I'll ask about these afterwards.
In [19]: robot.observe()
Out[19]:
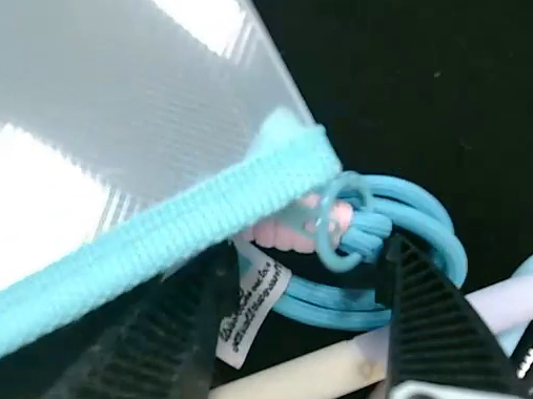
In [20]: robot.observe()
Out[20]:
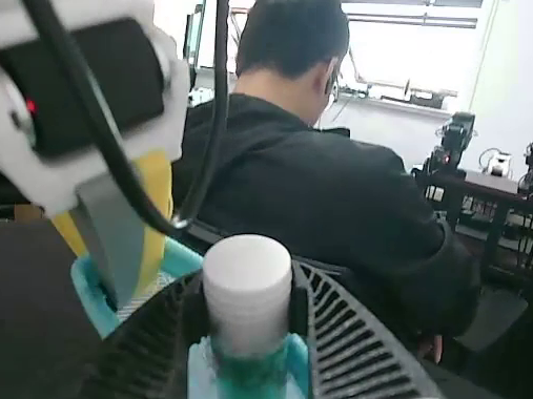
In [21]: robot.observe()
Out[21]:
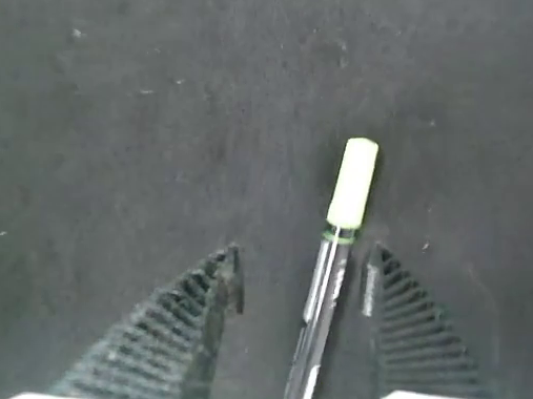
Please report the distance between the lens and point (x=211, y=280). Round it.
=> 11 cm
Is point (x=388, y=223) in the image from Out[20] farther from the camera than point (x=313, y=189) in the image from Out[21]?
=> yes
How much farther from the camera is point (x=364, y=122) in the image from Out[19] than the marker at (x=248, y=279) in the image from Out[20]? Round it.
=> 3 cm
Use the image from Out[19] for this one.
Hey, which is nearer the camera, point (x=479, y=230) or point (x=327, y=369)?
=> point (x=327, y=369)
